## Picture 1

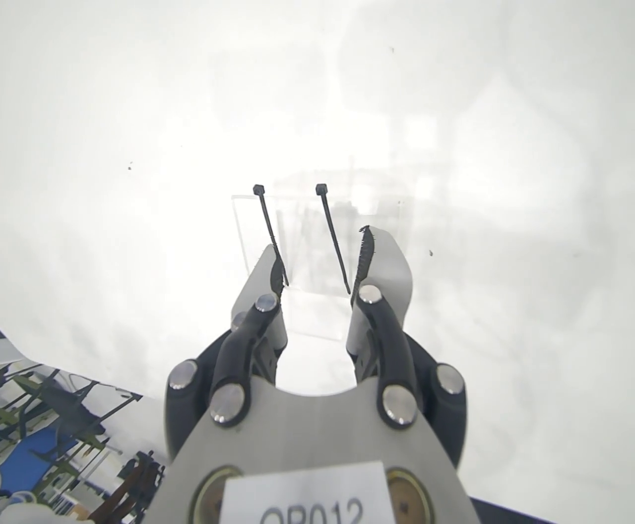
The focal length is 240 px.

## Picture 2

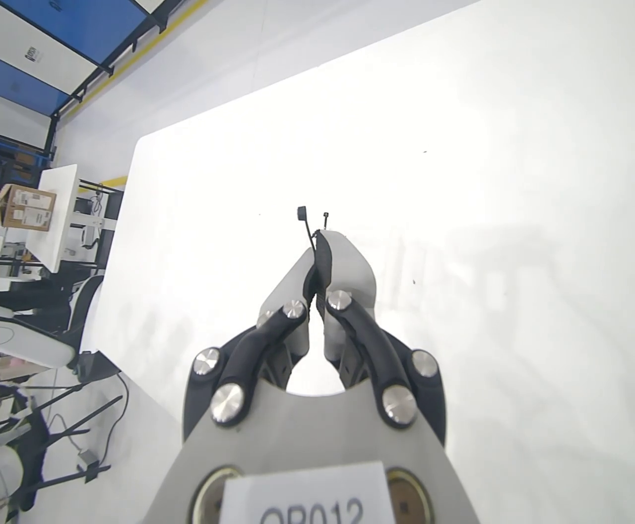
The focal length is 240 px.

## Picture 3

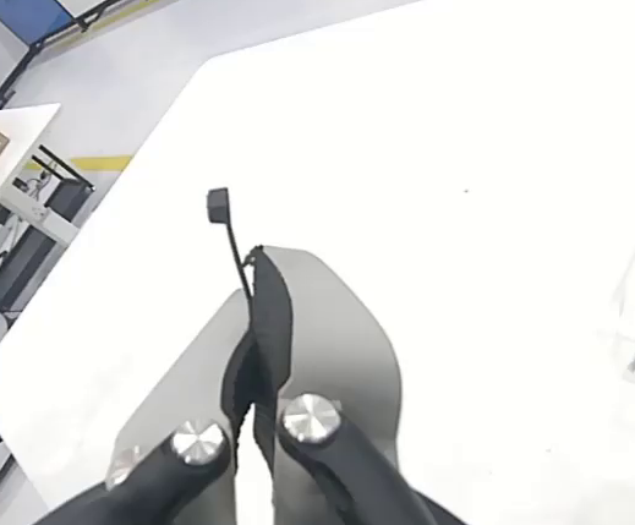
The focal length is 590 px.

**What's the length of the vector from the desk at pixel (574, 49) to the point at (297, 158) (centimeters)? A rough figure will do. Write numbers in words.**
Twenty-three centimetres.

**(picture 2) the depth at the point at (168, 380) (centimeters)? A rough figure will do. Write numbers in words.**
Forty centimetres.

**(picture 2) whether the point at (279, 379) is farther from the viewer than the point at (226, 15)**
Nope.

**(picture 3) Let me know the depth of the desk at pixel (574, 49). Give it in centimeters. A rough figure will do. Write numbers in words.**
Forty-one centimetres.

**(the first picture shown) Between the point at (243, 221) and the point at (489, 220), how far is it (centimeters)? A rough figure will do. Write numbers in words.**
Sixteen centimetres.

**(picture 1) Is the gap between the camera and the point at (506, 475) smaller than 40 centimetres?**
Yep.

